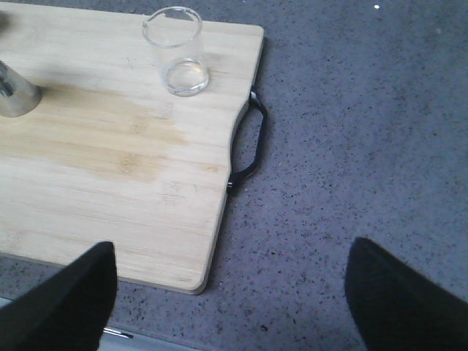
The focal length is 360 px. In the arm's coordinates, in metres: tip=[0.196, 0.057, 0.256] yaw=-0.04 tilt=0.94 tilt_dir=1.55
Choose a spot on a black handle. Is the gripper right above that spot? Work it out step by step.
Black handle: pixel (238, 177)
Going straight down, the gripper lands at: (247, 335)
Error right in the picture ≈ -0.003 m
Error up in the picture ≈ 0.114 m
Picture right, in the arm's axes = (cos(yaw), sin(yaw)) = (cos(-0.04), sin(-0.04)) = (0.999, -0.040)
Picture up, in the arm's axes = (-sin(yaw), cos(yaw)) = (0.040, 0.999)
Move = error right · picture right + error up · picture up = -0.003 · (0.999, -0.040) + 0.114 · (0.040, 0.999) = (0.002, 0.114) m
Target = tip + move = (0.196, 0.057) + (0.002, 0.114) = (0.198, 0.171) m
Distance to move = √(0.002² + 0.114²) = 0.114 m
Lined up (within 0.02 m)? 0.114 ≥ 0.02, so no
